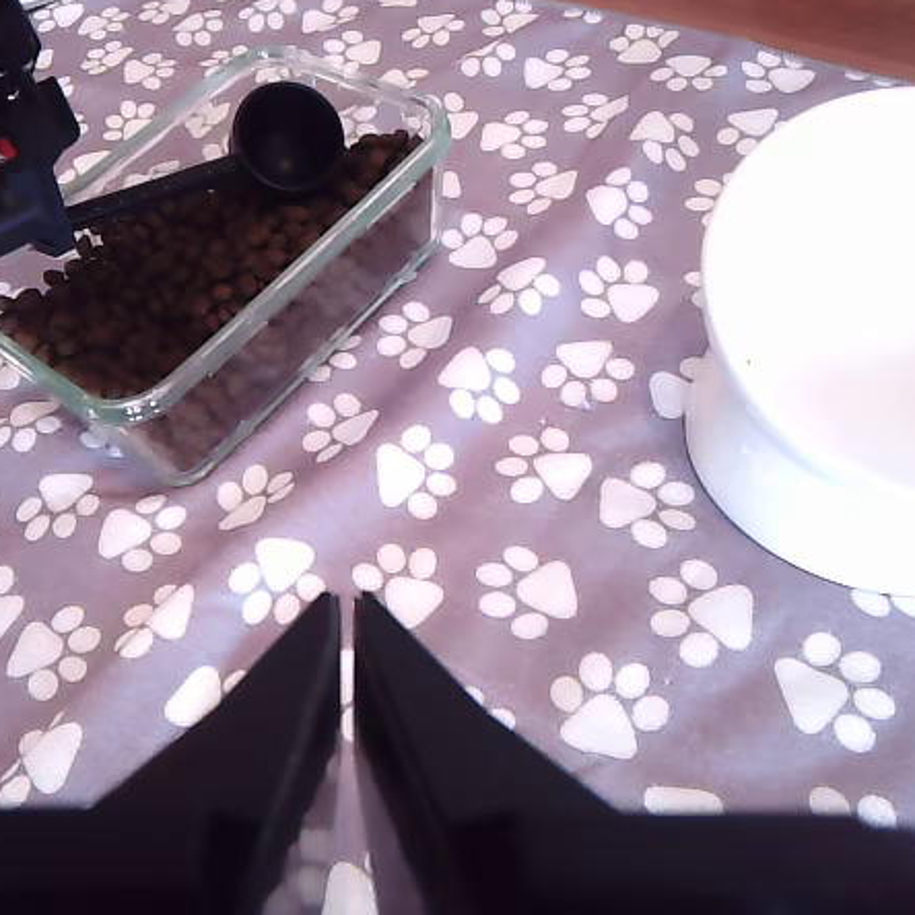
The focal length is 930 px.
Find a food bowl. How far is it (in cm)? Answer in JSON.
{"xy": [854, 320], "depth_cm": 29.4}
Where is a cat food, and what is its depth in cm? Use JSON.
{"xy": [176, 266], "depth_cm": 37.6}
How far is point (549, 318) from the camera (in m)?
0.37
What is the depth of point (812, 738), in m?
0.26
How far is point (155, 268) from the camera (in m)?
0.38
